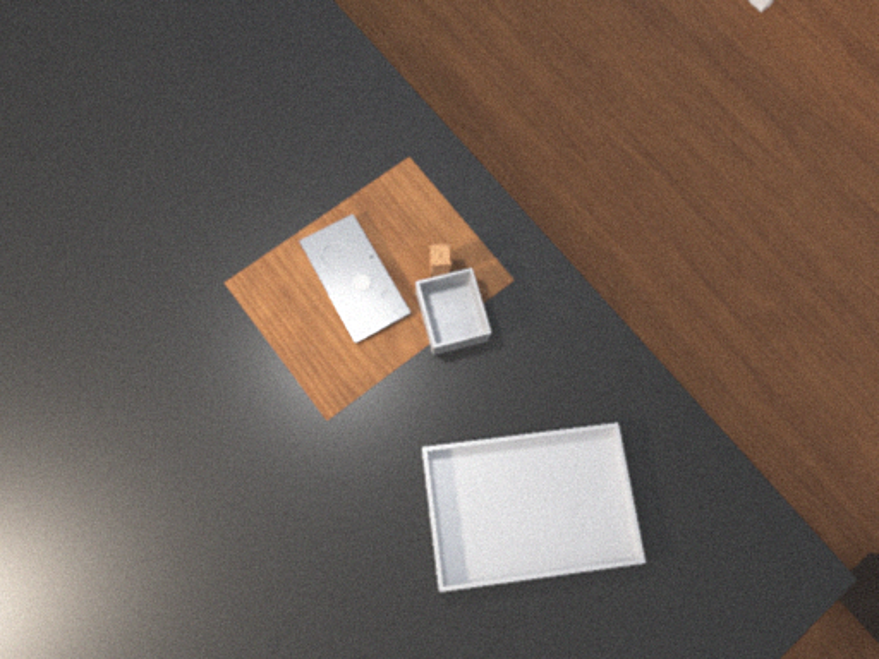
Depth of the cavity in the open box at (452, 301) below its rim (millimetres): 50
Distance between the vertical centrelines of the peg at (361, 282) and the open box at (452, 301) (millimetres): 155
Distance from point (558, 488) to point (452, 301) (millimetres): 342
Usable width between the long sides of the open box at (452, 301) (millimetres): 85
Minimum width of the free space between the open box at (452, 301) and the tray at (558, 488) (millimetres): 147
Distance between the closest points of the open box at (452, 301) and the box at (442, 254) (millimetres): 9
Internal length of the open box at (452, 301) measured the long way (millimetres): 104
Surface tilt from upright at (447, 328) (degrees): 90
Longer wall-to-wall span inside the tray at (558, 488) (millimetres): 293
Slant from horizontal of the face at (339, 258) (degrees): 2
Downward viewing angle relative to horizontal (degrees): 75
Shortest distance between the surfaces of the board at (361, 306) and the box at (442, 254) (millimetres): 59
